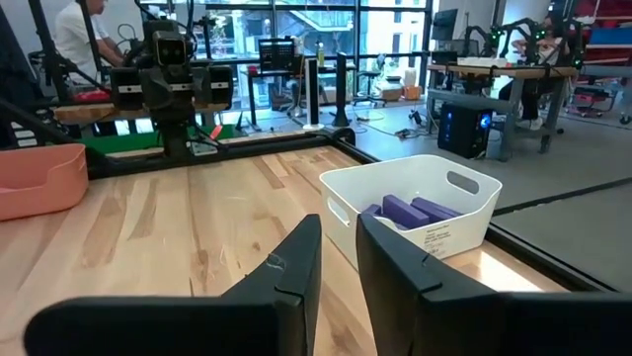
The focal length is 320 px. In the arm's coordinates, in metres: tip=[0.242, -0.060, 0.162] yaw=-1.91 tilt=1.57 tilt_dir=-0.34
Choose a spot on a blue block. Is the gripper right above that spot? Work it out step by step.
Blue block: pixel (405, 216)
Where the gripper would land: below the picture
Error right in the picture ≈ 0.099 m
Error up in the picture ≈ 0.262 m
Picture right, in the arm's axes = (cos(yaw), sin(yaw)) = (cos(-1.91), sin(-1.91)) = (-0.333, -0.943)
Picture up, in the arm's axes = (-sin(yaw), cos(yaw)) = (0.943, -0.333)
Move = error right · picture right + error up · picture up = 0.099 · (-0.333, -0.943) + 0.262 · (0.943, -0.333) = (0.214, -0.181) m
Goal = tip + move = (0.242, -0.060) + (0.214, -0.181) = (0.456, -0.241) m
Length of the move = √(0.214² + (-0.181)²) = 0.280 m
Lined up (within 0.02 m)? 0.280 ≥ 0.02, so no
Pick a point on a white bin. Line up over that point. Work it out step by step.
White bin: pixel (418, 176)
Where the gripper would land: below the picture
Error right in the picture ≈ 0.141 m
Error up in the picture ≈ 0.356 m
Picture right, in the arm's axes = (cos(yaw), sin(yaw)) = (cos(-1.91), sin(-1.91)) = (-0.333, -0.943)
Picture up, in the arm's axes = (-sin(yaw), cos(yaw)) = (0.943, -0.333)
Move = error right · picture right + error up · picture up = 0.141 · (-0.333, -0.943) + 0.356 · (0.943, -0.333) = (0.289, -0.252) m
Goal = tip + move = (0.242, -0.060) + (0.289, -0.252) = (0.531, -0.312) m
Length of the move = √(0.289² + (-0.252)²) = 0.383 m
Lined up before the move (within 0.02 m)? 0.383 ≥ 0.02, so no
